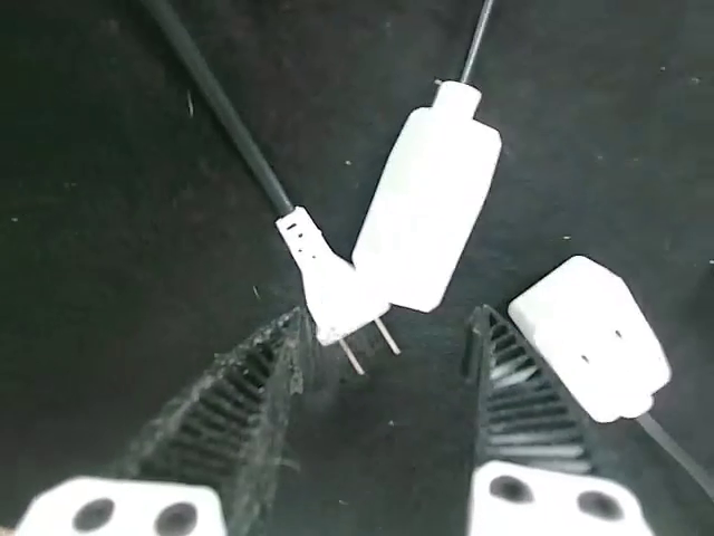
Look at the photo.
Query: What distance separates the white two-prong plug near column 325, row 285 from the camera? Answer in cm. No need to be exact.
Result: 14 centimeters
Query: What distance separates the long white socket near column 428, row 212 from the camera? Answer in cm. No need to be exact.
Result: 13 centimeters
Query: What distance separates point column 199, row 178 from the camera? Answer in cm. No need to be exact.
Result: 15 centimeters
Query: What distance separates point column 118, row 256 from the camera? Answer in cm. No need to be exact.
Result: 15 centimeters
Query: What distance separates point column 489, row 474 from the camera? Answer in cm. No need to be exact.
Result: 8 centimeters
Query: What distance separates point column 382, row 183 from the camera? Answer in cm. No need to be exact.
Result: 14 centimeters
